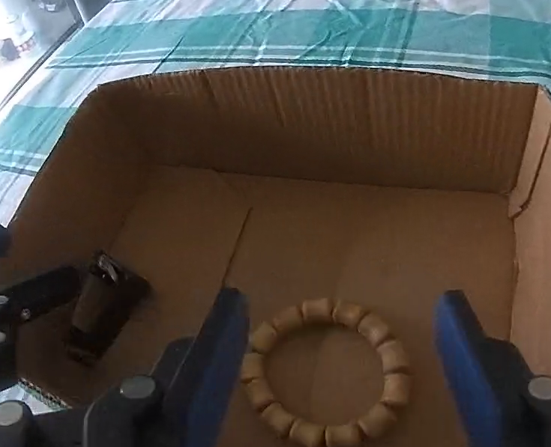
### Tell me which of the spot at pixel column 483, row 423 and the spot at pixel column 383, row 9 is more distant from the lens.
The spot at pixel column 383, row 9

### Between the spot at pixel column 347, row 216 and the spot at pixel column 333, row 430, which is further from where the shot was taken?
The spot at pixel column 347, row 216

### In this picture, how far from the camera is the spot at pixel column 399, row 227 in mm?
Around 270 millimetres

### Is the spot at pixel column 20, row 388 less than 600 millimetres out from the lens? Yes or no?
Yes

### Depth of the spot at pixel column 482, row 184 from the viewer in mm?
Around 261 millimetres

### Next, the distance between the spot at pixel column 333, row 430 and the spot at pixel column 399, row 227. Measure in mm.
Around 128 millimetres

